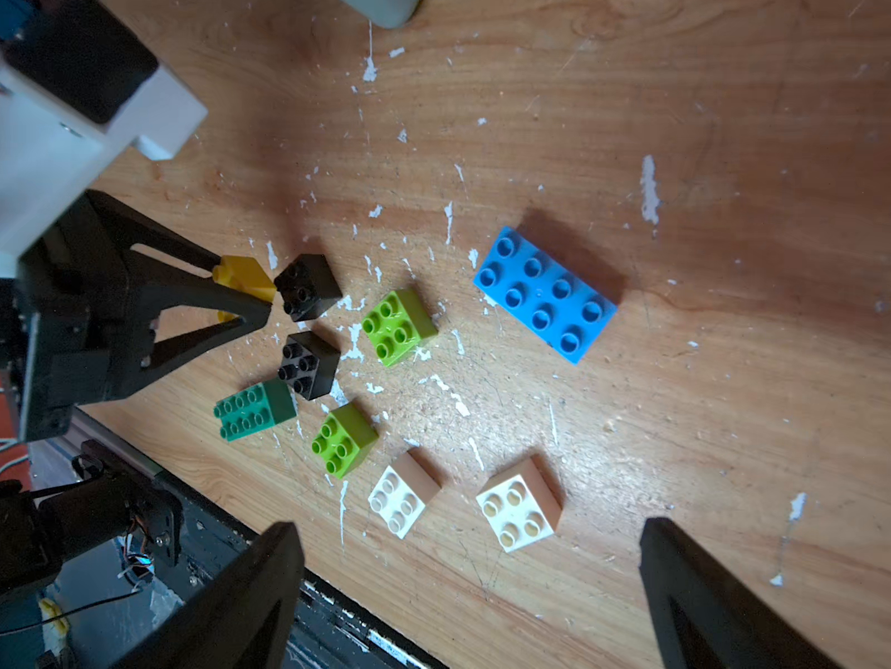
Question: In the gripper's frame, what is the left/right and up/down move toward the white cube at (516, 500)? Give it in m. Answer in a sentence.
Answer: Move the gripper 0.023m to the right and 0.073m down.

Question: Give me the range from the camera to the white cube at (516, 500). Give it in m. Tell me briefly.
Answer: Somewhere near 0.193m.

